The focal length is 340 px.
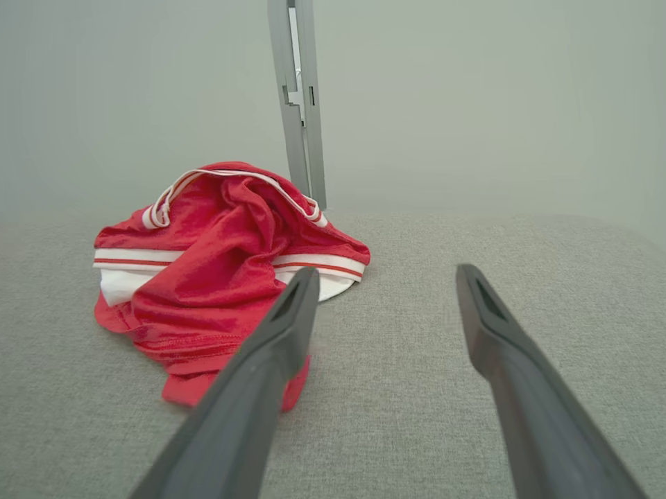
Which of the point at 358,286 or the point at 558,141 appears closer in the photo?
the point at 358,286

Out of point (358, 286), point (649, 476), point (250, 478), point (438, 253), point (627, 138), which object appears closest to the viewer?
point (250, 478)

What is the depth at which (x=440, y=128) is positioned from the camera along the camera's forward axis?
2.235 ft

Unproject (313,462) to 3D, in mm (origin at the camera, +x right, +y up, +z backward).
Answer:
(-11, -120, -195)

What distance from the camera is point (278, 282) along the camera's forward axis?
30.2 cm

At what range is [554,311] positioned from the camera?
0.276 meters

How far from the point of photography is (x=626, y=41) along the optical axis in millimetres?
548

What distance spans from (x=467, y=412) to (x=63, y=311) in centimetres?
34.0

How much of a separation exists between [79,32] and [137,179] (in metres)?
0.305

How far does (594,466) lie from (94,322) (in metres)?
0.348

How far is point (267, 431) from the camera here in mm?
73

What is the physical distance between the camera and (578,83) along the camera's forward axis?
23.47 inches

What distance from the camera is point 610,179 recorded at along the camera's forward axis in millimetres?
670

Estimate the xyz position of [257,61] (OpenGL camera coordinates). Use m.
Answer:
(-0.146, 0.366, -0.680)

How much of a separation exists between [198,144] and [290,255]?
0.572 meters

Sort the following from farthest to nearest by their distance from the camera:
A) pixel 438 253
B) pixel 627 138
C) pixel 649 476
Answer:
pixel 627 138 → pixel 438 253 → pixel 649 476

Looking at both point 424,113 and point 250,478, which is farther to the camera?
point 424,113

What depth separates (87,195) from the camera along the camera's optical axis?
90.5 cm

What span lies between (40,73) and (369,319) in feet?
2.996

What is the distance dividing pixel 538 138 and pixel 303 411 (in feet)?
2.306

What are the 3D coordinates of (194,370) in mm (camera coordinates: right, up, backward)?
(-88, -78, -231)

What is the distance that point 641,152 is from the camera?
631 mm

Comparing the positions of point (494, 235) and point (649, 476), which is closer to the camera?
point (649, 476)
